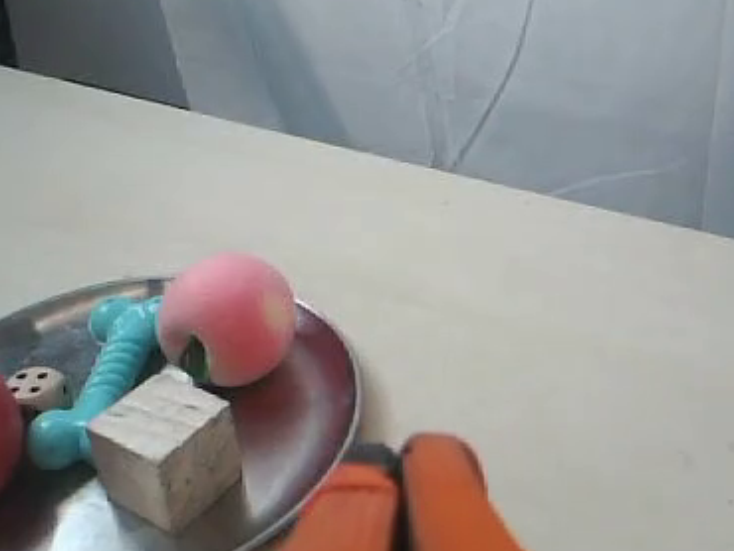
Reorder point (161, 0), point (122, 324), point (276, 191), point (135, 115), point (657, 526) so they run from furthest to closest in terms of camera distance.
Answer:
point (161, 0) > point (135, 115) > point (276, 191) > point (122, 324) > point (657, 526)

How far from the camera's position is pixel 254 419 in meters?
0.55

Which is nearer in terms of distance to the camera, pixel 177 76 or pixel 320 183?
pixel 320 183

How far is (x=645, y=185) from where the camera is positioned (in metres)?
0.87

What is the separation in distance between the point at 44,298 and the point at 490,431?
0.33m

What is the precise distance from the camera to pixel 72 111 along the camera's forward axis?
37.87 inches

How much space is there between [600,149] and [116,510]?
56.1 cm

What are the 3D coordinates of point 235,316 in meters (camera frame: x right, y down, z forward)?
(-0.072, 0.022, 0.542)

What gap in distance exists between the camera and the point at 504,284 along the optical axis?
0.66 metres

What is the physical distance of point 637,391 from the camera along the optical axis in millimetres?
560

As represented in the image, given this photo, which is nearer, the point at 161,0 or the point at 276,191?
the point at 276,191

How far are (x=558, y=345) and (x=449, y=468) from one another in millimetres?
508

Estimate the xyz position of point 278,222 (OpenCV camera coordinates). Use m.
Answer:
(-0.068, -0.041, 0.754)

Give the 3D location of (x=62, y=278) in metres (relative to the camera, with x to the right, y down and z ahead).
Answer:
(-0.215, 0.002, 0.703)

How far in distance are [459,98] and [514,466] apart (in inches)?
20.47

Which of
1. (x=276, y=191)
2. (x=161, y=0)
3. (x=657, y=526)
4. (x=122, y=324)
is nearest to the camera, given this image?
(x=657, y=526)

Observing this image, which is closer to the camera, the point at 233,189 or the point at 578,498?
the point at 578,498

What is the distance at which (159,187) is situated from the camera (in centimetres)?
81.7

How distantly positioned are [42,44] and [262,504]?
1.19 metres

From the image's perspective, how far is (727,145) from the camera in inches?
31.56

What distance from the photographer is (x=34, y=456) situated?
515mm

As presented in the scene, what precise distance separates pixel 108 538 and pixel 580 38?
0.58 meters

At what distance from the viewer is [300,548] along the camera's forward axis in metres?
0.09
